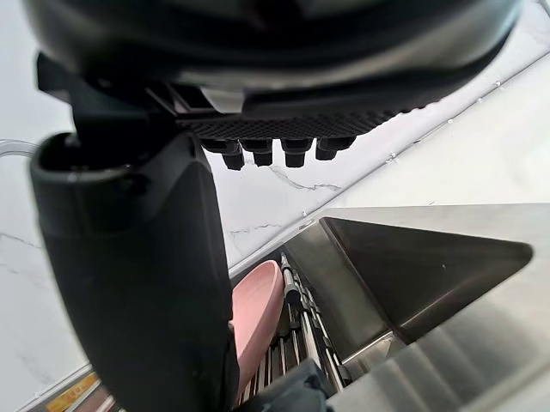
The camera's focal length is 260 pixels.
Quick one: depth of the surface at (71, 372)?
53.8 cm
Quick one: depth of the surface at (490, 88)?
52.3 cm
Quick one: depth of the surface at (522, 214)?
9.2 cm
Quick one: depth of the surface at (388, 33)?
4.2 cm
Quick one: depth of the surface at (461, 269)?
11.2 cm
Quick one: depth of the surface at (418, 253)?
14.4 cm
